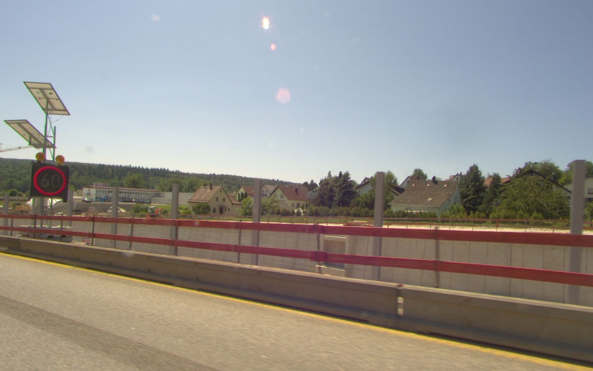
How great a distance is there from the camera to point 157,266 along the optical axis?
712 cm

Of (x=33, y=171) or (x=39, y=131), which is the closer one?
(x=33, y=171)

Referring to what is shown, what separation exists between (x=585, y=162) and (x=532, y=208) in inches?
1977

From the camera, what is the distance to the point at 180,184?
1653cm

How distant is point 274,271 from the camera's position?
38.4m

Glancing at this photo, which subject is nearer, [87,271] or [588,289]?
[87,271]

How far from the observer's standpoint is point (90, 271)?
8.08 metres

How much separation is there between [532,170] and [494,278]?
176 feet

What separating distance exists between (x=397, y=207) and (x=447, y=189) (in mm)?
10363

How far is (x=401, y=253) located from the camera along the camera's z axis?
31.4 metres

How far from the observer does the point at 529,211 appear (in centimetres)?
5380

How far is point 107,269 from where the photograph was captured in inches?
314

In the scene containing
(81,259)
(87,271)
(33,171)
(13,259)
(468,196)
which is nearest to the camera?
(87,271)

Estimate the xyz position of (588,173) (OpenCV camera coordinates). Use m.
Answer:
(6.88, -0.25, 8.06)

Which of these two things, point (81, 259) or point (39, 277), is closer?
point (39, 277)

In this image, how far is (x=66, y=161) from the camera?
15.9 m

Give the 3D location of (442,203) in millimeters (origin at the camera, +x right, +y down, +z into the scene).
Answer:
(25354, 2952, 59828)

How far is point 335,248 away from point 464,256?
1221 cm

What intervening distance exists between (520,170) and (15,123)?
71177 millimetres

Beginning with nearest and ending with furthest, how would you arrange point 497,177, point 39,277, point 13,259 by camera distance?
1. point 39,277
2. point 13,259
3. point 497,177

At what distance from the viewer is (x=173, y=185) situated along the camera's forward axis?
1637 centimetres

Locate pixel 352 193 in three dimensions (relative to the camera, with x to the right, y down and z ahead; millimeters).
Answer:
(12883, 1695, 79217)

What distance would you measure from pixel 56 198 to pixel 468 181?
72130 mm
